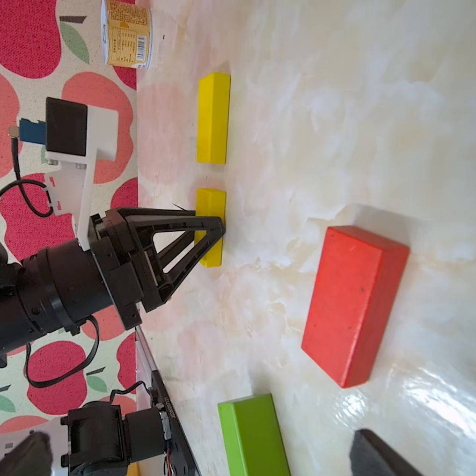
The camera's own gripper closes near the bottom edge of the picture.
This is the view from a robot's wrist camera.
Question: left shift needed to align gripper with the yellow block at x=215, y=84? Answer yes or no.
Answer: No.

Question: Is the red block at x=361, y=262 to the gripper's left or to its right?
Answer: right

Question: In the image from the wrist camera, what shift lines the gripper up on the green block at x=255, y=451 in inches? A rough figure will do.
Answer: 1 to the right, then 4 down

